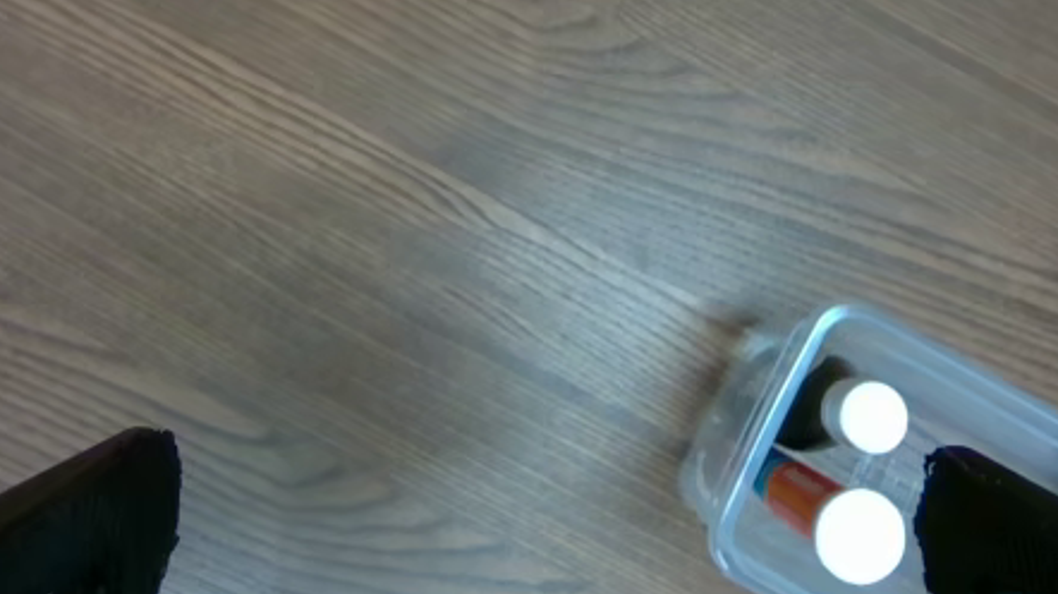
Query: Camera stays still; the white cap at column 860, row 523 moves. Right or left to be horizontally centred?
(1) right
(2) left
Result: 2
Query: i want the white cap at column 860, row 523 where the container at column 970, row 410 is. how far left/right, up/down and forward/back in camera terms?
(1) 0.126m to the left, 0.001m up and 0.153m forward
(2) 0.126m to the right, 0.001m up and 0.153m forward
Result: 2
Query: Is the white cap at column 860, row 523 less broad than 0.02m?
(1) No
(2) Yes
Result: 1
